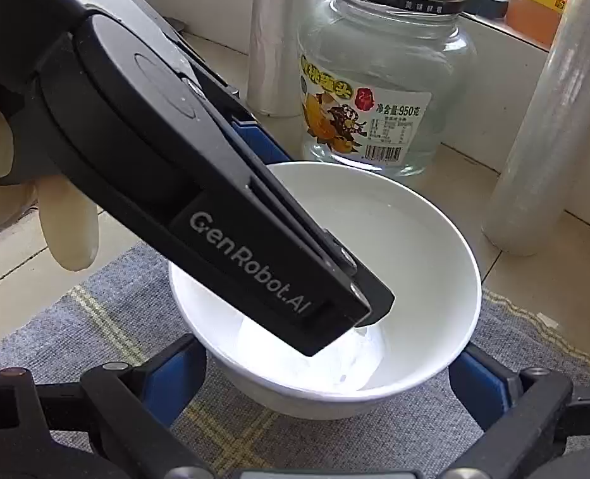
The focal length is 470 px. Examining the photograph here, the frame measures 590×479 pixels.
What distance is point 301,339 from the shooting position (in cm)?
10.1

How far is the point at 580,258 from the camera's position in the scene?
285 millimetres

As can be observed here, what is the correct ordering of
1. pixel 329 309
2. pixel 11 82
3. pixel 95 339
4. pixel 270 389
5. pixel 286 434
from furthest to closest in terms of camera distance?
pixel 95 339 > pixel 286 434 > pixel 270 389 > pixel 329 309 > pixel 11 82

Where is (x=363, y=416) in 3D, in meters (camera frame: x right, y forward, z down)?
(0.029, 0.195, 0.078)

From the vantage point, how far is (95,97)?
0.218 ft

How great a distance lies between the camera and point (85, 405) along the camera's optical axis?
0.290 feet

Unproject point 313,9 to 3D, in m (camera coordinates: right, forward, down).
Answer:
(0.010, 0.285, -0.152)

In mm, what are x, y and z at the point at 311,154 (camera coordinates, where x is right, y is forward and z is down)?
(11, 323, -59)

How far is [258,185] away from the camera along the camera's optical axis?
0.10 m

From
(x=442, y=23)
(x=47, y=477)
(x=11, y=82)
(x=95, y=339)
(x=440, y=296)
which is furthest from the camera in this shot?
(x=442, y=23)

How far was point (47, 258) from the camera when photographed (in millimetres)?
245

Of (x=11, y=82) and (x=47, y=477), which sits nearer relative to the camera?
(x=47, y=477)

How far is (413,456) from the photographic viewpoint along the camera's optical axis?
18.1 cm

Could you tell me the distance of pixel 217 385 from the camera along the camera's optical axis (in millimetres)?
200

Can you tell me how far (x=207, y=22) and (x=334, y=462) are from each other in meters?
0.46

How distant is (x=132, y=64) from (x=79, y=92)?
13mm

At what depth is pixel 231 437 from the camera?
0.18 meters

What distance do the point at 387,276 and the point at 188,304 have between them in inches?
3.27

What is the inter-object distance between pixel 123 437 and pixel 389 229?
13.8cm

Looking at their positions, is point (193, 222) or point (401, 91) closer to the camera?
point (193, 222)

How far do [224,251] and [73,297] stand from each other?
17.7 cm

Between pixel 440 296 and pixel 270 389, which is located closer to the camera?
pixel 270 389

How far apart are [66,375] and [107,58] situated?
17.5 cm
